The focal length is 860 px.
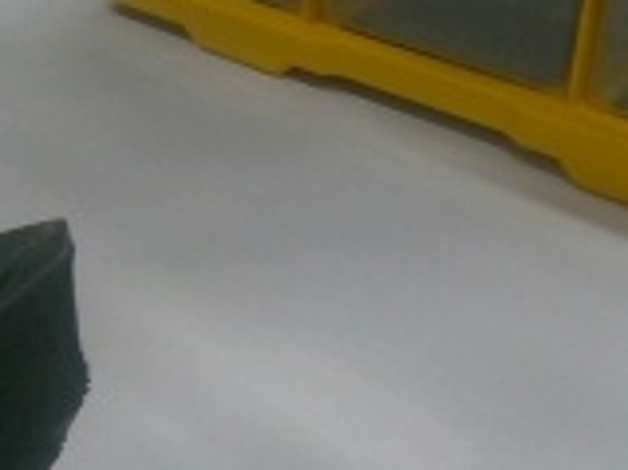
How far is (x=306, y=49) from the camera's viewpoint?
1.172ft

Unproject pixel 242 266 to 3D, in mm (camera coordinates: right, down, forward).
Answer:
(-22, 10, 274)

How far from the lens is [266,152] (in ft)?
1.078

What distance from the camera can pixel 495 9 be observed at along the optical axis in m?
0.305

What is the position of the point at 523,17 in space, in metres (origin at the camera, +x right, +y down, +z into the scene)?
(0.074, -0.077, 0.299)

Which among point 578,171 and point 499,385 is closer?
point 499,385

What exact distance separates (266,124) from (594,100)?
0.127 m

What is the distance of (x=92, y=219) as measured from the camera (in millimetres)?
297

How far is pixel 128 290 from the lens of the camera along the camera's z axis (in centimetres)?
26.7

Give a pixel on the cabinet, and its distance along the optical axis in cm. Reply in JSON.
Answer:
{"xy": [622, 152], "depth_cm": 28.5}

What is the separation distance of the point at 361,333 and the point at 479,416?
0.143 ft

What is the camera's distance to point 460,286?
26.3cm

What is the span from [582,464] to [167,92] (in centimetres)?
23.6

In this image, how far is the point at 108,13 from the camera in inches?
17.19

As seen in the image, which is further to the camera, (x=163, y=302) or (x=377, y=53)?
(x=377, y=53)

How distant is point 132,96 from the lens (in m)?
0.365

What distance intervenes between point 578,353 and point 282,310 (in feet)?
0.283

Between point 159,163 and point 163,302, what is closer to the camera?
point 163,302
